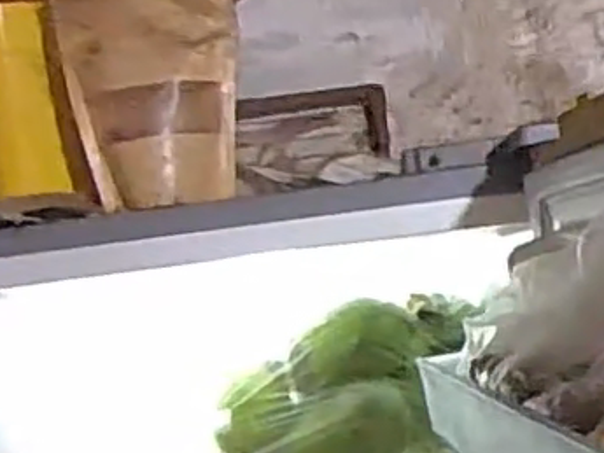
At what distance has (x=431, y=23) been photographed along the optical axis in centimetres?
133.1

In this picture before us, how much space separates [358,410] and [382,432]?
0.029 metres

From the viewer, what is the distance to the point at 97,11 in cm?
79.4

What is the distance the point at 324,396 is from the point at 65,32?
15.01 inches

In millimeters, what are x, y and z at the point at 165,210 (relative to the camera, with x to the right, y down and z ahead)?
(-101, -12, 749)

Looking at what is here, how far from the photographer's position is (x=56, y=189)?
88.6cm

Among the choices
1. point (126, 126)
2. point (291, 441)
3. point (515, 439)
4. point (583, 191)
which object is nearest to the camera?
point (515, 439)

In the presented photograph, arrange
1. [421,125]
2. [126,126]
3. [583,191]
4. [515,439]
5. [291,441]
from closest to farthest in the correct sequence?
[515,439] < [583,191] < [126,126] < [291,441] < [421,125]

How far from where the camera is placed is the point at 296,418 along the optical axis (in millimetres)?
910

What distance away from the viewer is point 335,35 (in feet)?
4.364

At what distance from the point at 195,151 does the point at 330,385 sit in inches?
10.58

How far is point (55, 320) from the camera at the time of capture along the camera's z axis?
2.857ft

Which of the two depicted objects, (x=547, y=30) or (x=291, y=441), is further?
(x=547, y=30)

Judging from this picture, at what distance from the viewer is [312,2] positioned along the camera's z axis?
133.1 centimetres

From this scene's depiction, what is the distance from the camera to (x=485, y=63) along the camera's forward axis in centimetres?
132.7

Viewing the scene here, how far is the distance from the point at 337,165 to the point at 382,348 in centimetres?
22.5

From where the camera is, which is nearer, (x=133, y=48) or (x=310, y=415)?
(x=133, y=48)

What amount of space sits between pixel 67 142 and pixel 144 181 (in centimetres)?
11.5

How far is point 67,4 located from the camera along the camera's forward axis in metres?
0.782

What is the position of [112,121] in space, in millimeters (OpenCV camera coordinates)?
(-143, -80, 767)

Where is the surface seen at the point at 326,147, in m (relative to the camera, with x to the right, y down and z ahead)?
(0.034, -0.109, 1.390)

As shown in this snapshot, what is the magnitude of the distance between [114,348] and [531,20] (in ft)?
2.391

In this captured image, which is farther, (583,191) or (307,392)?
(307,392)
